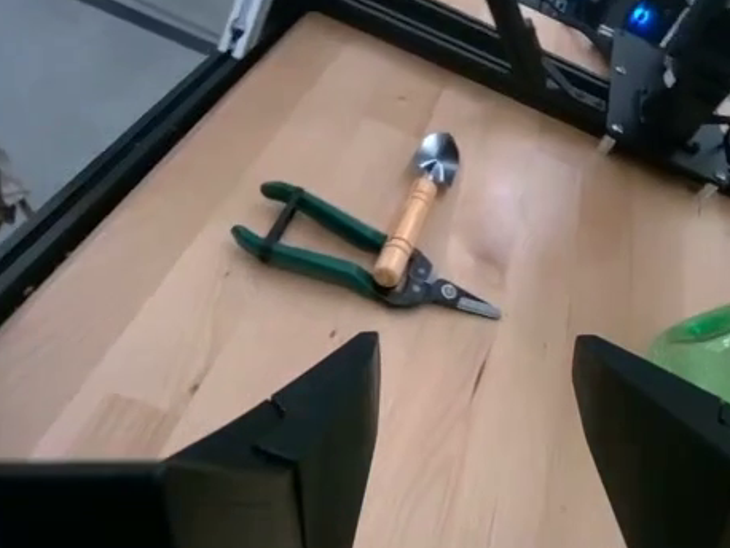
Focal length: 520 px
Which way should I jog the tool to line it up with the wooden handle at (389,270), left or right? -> left
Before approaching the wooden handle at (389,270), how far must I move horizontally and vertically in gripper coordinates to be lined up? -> 1.4 inches left / 1.9 inches down
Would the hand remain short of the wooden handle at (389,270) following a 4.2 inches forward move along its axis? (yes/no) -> yes
